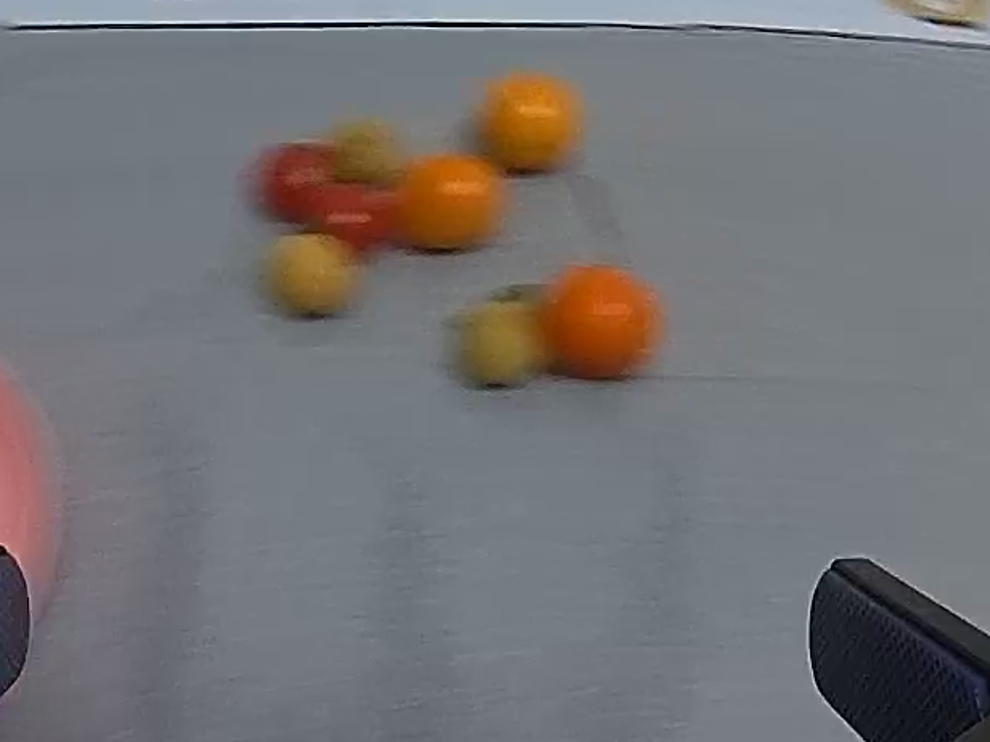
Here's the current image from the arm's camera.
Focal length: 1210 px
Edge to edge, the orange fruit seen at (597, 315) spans 3.8 cm.
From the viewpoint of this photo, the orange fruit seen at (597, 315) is 38.0 cm away.
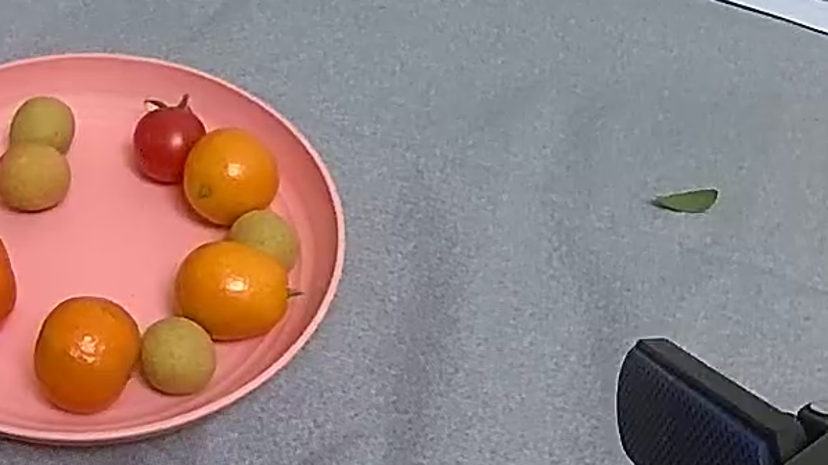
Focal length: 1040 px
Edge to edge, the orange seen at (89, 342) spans 3.3 cm.
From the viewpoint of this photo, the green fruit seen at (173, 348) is 34.5 cm away.
